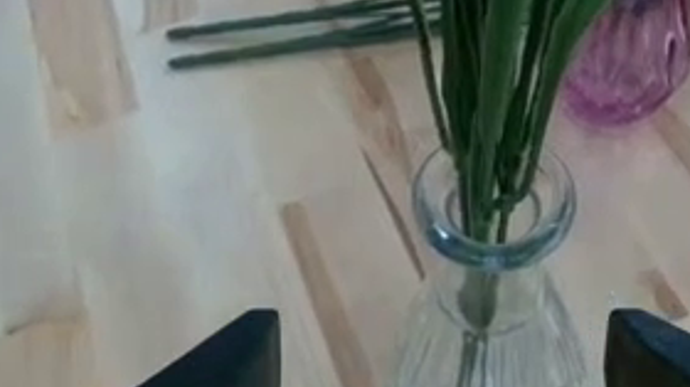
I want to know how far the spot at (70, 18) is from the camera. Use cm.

About 43 centimeters

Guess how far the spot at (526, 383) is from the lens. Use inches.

About 9 inches

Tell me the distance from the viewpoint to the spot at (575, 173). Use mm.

About 340 millimeters

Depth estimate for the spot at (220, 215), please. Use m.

About 0.35 meters

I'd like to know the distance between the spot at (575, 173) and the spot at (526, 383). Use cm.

About 14 centimeters

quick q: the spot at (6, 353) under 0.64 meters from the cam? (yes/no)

Yes

